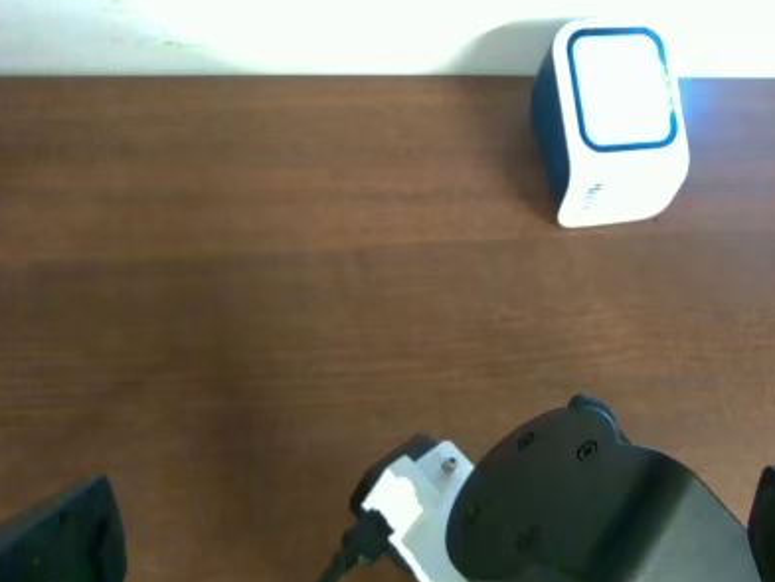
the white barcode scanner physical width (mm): 102
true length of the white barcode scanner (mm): 143
